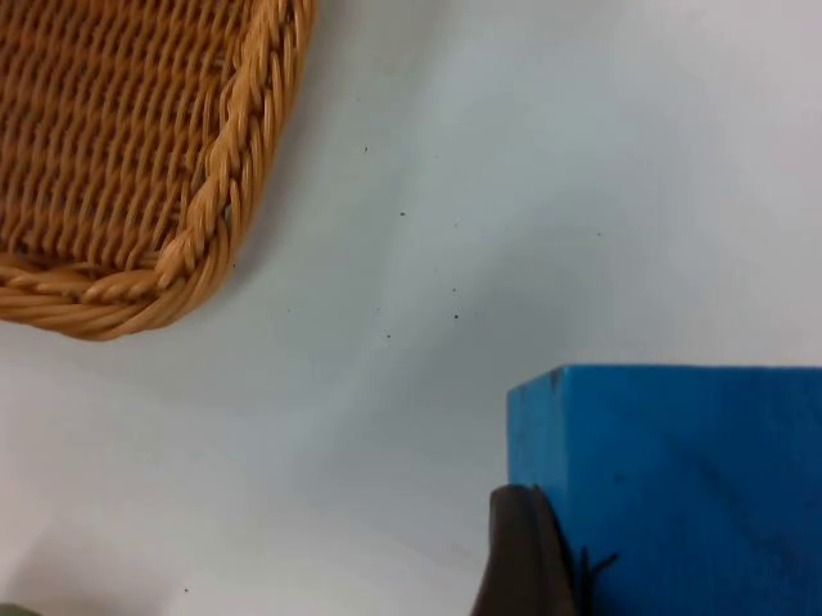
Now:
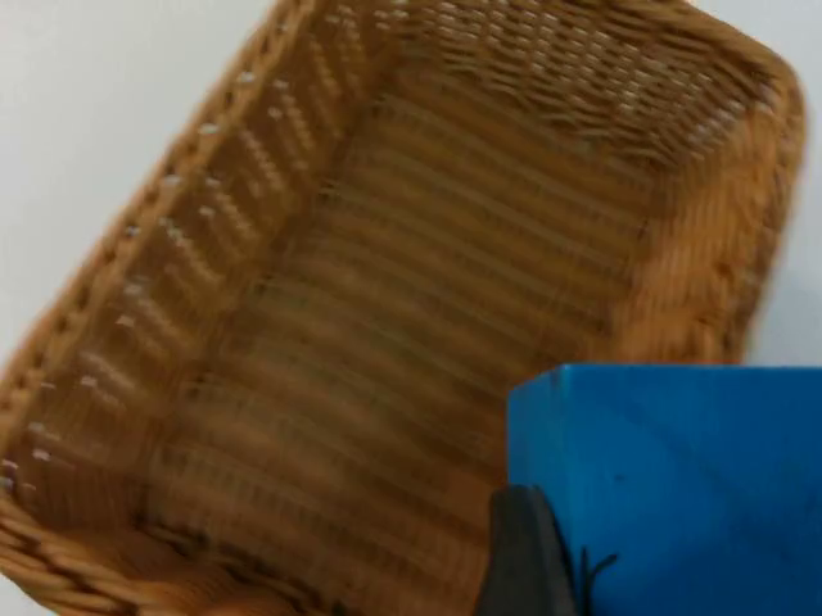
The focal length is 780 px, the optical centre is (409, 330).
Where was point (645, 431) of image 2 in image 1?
moved
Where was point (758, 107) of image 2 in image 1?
out of view
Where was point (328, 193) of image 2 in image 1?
out of view
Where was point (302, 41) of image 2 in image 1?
out of view
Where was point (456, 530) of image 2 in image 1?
[136, 176]
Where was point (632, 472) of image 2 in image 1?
moved
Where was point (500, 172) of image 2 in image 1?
out of view
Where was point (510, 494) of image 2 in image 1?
on the gripper
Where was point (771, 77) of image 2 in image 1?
out of view
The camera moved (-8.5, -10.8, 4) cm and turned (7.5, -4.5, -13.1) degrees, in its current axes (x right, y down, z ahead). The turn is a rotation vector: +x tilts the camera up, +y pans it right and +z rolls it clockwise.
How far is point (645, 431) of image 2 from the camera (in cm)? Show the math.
Match in image 1: it moved, so can't triangulate
Depth ≈ 10.4 cm
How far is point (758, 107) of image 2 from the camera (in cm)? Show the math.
Match in image 1: out of view, so can't triangulate
Depth ≈ 30.7 cm
